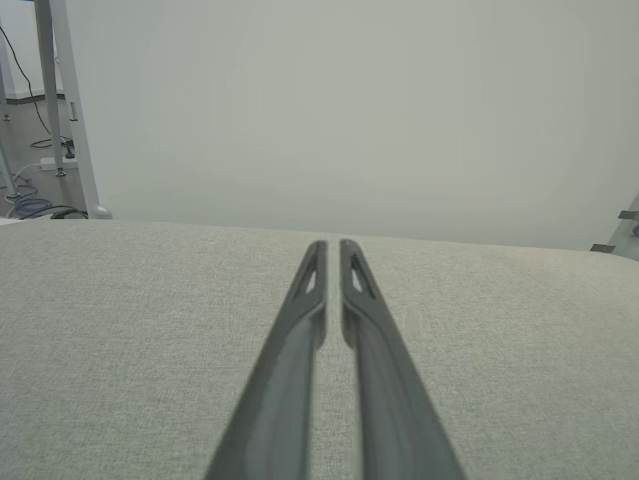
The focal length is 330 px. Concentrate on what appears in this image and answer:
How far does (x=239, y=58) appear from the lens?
22.04 inches

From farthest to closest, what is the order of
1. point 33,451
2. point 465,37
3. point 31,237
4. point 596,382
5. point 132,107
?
1. point 132,107
2. point 465,37
3. point 31,237
4. point 596,382
5. point 33,451

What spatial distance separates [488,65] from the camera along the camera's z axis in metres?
0.568

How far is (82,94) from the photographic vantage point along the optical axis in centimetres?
58.8

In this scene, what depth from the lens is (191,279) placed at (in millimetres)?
339

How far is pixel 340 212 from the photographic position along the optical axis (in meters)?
0.721

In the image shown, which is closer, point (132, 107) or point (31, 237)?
point (31, 237)

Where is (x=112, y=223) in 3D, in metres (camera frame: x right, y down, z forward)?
(-0.290, -0.024, 0.451)

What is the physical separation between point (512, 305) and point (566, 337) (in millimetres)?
59

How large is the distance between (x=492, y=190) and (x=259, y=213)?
1.678 ft

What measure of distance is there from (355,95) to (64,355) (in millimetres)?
566

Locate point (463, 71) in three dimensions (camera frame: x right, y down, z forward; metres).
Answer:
(0.263, -0.308, 0.572)

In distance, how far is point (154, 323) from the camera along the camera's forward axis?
283 mm

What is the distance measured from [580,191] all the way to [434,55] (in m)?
0.457

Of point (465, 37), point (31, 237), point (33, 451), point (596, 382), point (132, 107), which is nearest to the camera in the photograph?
point (33, 451)

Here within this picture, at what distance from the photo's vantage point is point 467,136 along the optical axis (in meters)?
0.635

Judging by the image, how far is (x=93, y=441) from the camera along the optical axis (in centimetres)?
19.9

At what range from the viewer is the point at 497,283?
0.409 meters

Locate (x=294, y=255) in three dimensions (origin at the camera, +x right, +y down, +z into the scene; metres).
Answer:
(-0.030, 0.019, 0.406)

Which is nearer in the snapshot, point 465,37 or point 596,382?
point 596,382

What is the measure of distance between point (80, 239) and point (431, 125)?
60.4 cm

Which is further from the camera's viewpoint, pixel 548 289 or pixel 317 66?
pixel 317 66

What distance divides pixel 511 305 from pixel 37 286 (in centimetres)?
49.6
